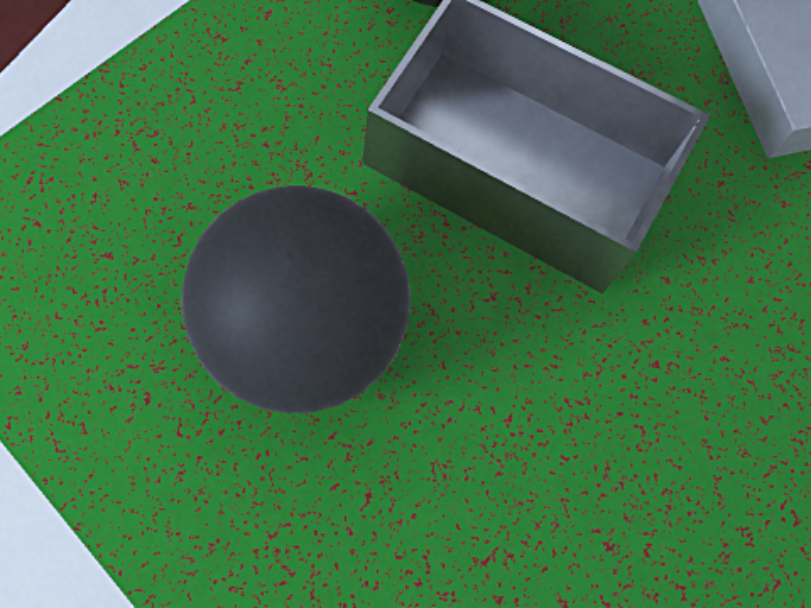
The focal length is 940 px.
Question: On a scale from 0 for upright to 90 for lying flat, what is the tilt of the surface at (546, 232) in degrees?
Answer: 0

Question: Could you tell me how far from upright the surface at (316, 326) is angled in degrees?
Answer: 54

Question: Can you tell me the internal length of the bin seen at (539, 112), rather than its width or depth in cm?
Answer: 8.8

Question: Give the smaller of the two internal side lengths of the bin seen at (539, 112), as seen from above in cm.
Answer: 5.1

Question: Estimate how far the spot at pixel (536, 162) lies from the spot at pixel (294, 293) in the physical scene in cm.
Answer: 12.6

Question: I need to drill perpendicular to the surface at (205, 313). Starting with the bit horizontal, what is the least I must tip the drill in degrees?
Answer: 36

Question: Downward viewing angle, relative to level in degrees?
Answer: 69

